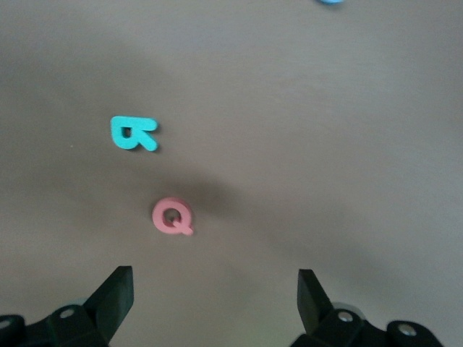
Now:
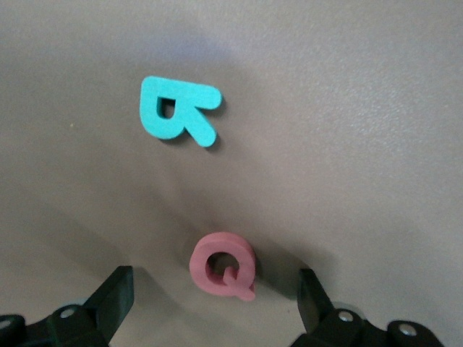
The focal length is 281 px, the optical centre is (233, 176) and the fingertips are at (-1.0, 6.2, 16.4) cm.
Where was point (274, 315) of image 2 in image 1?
[207, 241]
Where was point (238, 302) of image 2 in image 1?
[183, 235]
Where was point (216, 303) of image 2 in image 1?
[171, 237]
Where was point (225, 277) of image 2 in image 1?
[174, 222]
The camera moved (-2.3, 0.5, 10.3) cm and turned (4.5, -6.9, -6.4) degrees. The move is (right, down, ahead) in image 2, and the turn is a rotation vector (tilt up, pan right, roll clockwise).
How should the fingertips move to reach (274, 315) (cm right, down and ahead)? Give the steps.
Same point in image 1: (207, 241)
Lens distortion: small
Corrected for the turn = (207, 241) rotated by (-4.5, 6.9, 6.4) degrees = (232, 263)
Disparity in y = 263 - 315 = -52 px
Pixels from centre = 263 - 176 = 87 px
Depth = (focal length · move down - pixels from centre · move ahead) / disparity = (281 · 0.5 - 87 · 10.3) / (-52) = (140.5 - 896.1) / (-52) = -755.6 / (-52) = 14.5 cm
Right of the camera = (x - centre x) · depth / focal length = (274 - 233) · 14.5 / 281 = 2.1 cm
Down from the camera = (y - centre y) · depth / focal length = (315 - 176) · 14.5 / 281 = 7.2 cm
From the fingertips = (right, down, depth) - fingertips = (2.1, 7.2, 14.5) - (-1.0, 6.2, 16.4) = (3.1, 1.0, -1.9) cm
If I closed now, would that point be between the fingertips? maybe
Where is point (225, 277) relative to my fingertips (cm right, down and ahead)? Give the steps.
Same point in image 1: (174, 222)
Lens distortion: small
Corrected for the turn = (174, 222) rotated by (-4.5, 6.9, 6.4) degrees = (202, 239)
Disparity in y = 239 - 277 = -38 px
Pixels from centre = 239 - 176 = 63 px
Depth = (focal length · move down - pixels from centre · move ahead) / disparity = (281 · 0.5 - 63 · 10.3) / (-38) = (140.5 - 648.9) / (-38) = -508.4 / (-38) = 13.4 cm
Right of the camera = (x - centre x) · depth / focal length = (225 - 233) · 13.4 / 281 = -0.4 cm
Down from the camera = (y - centre y) · depth / focal length = (277 - 176) · 13.4 / 281 = 4.8 cm
From the fingertips = (right, down, depth) - fingertips = (-0.4, 4.8, 13.4) - (-1.0, 6.2, 16.4) = (0.6, -1.4, -3.0) cm
If I closed now, would that point be between the fingertips? maybe
